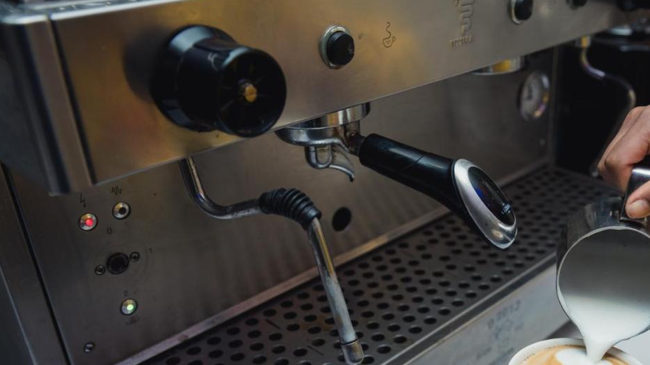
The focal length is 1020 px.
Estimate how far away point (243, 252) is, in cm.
89.8
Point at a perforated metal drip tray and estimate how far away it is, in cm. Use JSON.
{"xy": [305, 345], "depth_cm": 87.8}
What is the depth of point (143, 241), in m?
0.815
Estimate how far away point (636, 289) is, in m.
0.841
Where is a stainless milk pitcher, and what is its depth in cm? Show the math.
Location: (616, 266)
Opposite edges: (609, 337), (636, 165)
Size in pixels = √((636 - 609)² + (337 - 165)²) = 174 px
Physical size ≈ 14.2 cm
Distance = focal length · physical size / size in pixels = 1020 · 14.2 / 174 = 83.2 cm
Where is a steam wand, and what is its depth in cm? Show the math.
Location: (307, 222)
Opposite edges: (189, 158), (363, 356)
Size in pixels = √((363 - 189)² + (356 - 158)²) = 264 px
Physical size ≈ 19.9 cm
Distance = focal length · physical size / size in pixels = 1020 · 19.9 / 264 = 76.9 cm
